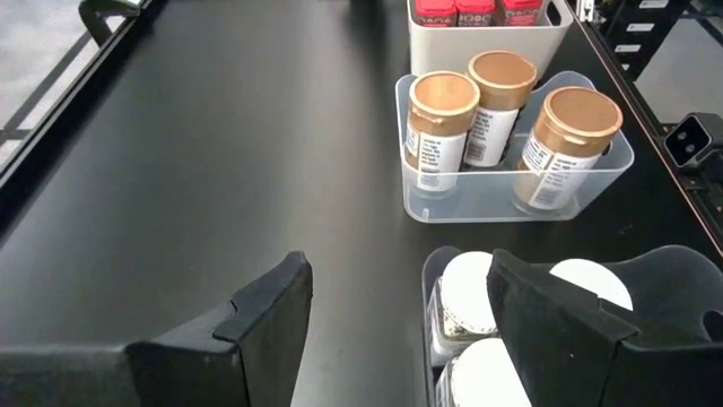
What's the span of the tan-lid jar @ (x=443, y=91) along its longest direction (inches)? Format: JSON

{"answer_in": 4.1}

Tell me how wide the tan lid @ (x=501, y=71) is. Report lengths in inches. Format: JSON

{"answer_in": 2.0}

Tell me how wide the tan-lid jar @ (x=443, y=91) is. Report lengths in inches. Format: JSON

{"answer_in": 1.9}

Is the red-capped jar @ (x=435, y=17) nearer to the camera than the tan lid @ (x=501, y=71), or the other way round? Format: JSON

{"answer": "tan lid"}

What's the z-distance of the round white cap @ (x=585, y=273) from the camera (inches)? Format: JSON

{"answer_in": 8.2}

